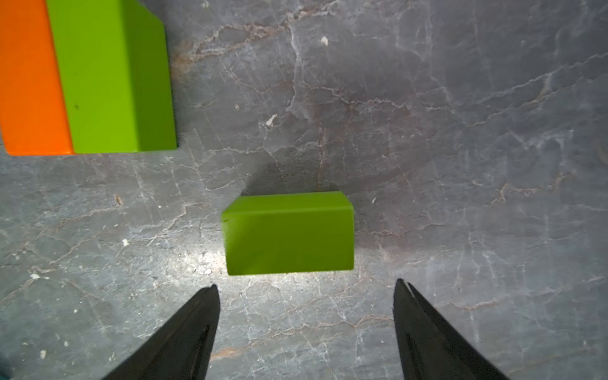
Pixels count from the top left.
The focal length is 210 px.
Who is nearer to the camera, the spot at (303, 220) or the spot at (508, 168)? The spot at (303, 220)
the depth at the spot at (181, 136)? 4.8 inches
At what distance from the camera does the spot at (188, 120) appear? 4.8 inches
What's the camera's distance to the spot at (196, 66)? 4.6 inches
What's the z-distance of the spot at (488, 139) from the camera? 4.9 inches
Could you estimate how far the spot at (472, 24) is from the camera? 4.5 inches
